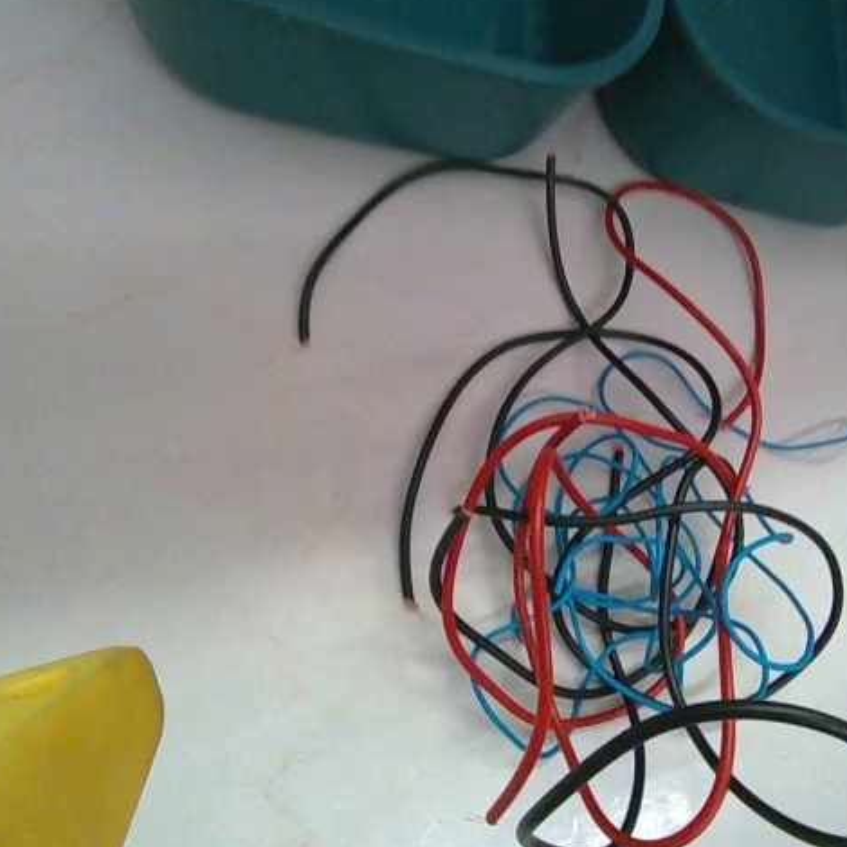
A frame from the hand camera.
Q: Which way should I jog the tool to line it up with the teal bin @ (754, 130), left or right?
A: Right.
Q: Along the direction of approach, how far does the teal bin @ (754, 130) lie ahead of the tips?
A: 18.3 cm.
